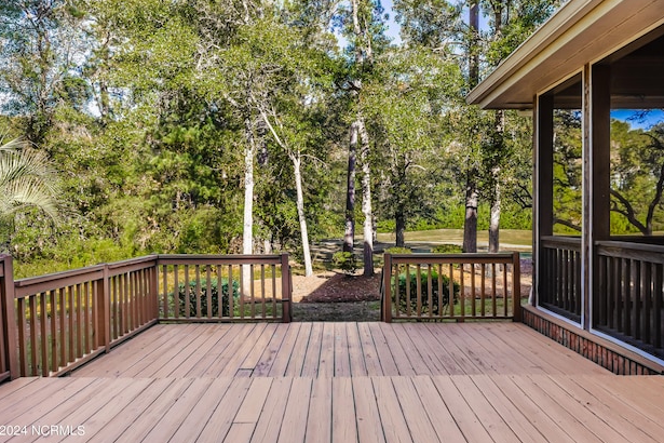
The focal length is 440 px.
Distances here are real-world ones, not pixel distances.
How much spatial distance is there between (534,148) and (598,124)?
122 cm

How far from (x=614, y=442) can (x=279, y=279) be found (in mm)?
10102

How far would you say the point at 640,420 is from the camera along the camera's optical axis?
2132 millimetres

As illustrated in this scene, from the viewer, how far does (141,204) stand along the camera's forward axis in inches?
439

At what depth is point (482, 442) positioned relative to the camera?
1.95m

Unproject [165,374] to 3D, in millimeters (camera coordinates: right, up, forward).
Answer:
(-1240, -1140, 3321)

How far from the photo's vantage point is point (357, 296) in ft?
31.8

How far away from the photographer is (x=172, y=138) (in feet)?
37.3

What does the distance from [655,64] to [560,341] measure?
9.32 ft

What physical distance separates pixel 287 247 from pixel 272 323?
8175mm

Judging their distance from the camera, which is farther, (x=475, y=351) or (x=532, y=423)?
(x=475, y=351)

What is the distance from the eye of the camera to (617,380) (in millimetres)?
2661

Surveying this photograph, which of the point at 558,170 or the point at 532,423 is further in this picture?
the point at 558,170

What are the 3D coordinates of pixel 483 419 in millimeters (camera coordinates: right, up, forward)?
(736, -964, 2161)

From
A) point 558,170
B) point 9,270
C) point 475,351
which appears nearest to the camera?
point 9,270

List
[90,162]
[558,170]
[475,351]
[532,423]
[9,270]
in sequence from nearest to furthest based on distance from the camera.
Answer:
[532,423]
[9,270]
[475,351]
[558,170]
[90,162]

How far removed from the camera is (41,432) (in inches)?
81.5

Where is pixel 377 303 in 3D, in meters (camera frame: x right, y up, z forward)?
(0.94, -1.68, 9.16)

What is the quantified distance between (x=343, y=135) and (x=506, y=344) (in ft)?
38.2

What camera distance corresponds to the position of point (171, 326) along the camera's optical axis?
191 inches

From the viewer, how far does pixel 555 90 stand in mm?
4575

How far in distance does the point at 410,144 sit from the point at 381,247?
889 centimetres
